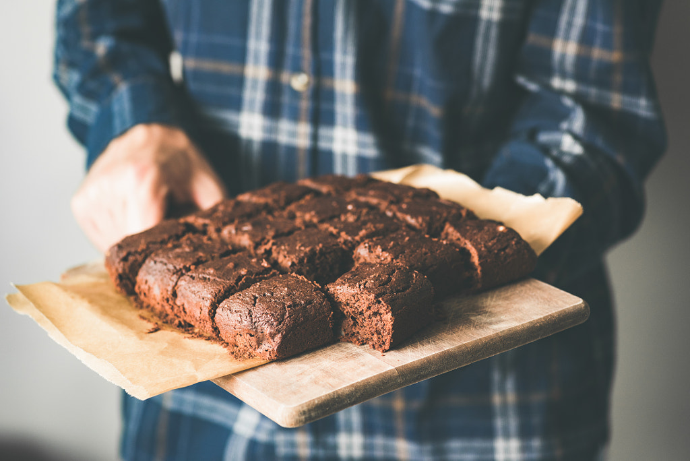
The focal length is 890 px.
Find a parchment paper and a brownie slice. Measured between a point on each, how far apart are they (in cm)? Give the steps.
Parchment paper: at (204, 359), depth ≈ 49.8 cm
Brownie slice: at (422, 259), depth ≈ 54.1 cm
Difference across the image ≈ 13.7 cm
Depth difference = 54.1 - 49.8 = 4.3 cm
Distance = √(difference across the image² + depth difference²) = √(13.7² + 4.3²) = 14.4 cm
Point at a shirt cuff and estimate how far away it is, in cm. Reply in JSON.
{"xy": [136, 113], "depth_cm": 68.6}
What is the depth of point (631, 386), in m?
0.873
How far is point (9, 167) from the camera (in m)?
0.958
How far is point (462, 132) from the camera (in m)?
0.709
